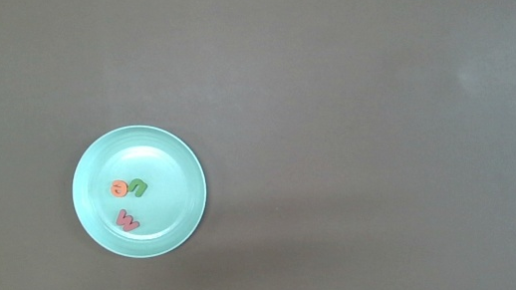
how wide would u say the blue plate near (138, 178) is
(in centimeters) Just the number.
19.7

